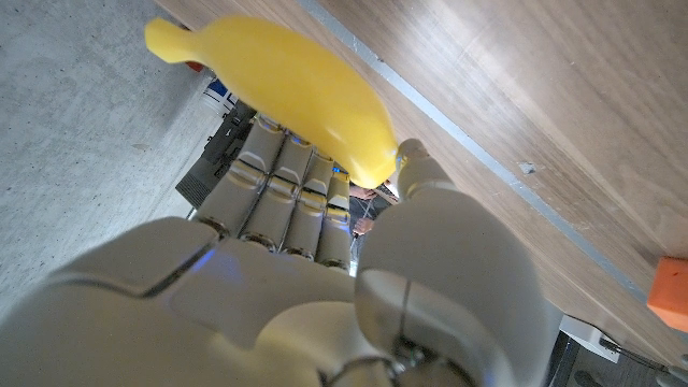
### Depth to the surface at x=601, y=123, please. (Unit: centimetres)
~17.2 cm

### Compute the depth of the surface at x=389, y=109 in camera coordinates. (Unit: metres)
~0.297 m

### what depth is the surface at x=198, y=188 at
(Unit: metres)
~0.860 m

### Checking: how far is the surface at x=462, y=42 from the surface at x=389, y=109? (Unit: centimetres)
~12.3 cm

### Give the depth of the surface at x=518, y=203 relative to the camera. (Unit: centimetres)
~32.5 cm

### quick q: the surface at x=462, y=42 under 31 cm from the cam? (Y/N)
Y

